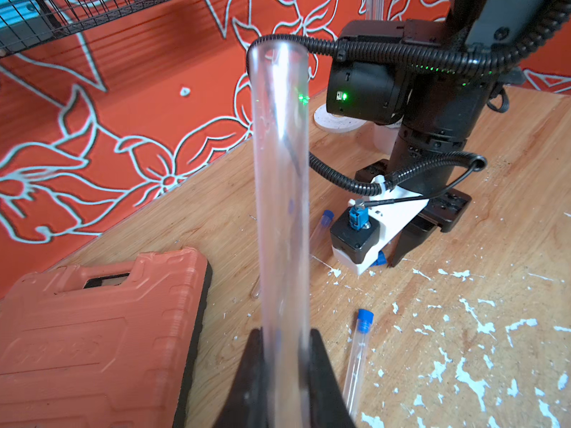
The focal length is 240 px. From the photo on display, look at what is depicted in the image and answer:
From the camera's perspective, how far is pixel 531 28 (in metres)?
0.132

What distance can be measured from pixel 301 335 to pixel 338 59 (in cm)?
17.2

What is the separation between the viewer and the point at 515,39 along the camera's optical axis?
0.138 meters

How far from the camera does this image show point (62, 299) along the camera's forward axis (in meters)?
0.302

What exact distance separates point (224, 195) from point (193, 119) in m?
0.175

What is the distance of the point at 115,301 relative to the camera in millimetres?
286

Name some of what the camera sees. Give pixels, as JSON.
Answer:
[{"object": "open tube", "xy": [280, 185]}]

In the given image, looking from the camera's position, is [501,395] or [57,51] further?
[57,51]

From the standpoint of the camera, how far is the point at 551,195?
1.015 ft

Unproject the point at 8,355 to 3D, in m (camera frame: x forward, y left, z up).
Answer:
(0.271, 0.298, -0.142)

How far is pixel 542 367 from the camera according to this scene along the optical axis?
0.692 ft

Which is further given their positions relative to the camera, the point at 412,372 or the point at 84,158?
the point at 84,158

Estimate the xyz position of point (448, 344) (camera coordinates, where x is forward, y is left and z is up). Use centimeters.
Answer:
(23.7, -16.2, -12.0)

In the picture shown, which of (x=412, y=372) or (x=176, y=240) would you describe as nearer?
(x=412, y=372)

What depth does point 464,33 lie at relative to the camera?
5.82 inches

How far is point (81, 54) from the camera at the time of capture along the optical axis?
353 millimetres

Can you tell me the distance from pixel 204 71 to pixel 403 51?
0.427m

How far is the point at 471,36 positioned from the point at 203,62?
1.488 ft
